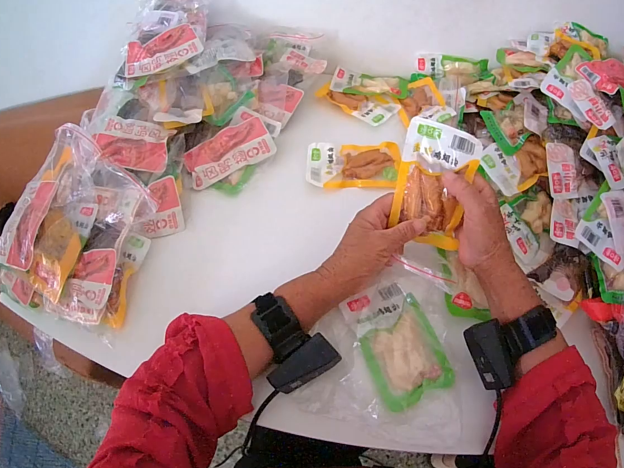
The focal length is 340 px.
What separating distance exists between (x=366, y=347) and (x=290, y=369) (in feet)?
0.27

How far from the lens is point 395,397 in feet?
0.99

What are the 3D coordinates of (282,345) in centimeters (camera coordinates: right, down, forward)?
(-3.0, 10.6, 31.5)

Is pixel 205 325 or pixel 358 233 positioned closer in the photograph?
pixel 205 325

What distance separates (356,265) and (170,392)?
0.21m

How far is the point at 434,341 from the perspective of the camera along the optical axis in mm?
328

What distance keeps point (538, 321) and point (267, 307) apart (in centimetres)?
26.3

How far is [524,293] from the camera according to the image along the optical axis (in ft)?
0.92

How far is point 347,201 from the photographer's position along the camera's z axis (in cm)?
44.5

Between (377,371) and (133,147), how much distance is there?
45.0cm

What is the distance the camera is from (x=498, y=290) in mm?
297

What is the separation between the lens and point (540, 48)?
0.38 m

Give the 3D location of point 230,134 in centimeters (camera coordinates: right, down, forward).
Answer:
(-12.5, -15.0, 49.4)

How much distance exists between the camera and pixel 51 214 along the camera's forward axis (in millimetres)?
364

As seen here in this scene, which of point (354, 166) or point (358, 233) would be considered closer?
point (358, 233)

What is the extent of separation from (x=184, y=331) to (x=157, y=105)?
0.37 metres

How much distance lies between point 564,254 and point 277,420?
15.47 inches

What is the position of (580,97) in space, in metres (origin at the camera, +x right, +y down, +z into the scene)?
(0.355, -0.186, 0.326)

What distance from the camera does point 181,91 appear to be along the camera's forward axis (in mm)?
472

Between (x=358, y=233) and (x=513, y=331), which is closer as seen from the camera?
(x=513, y=331)

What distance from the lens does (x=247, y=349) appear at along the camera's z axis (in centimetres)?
30.3
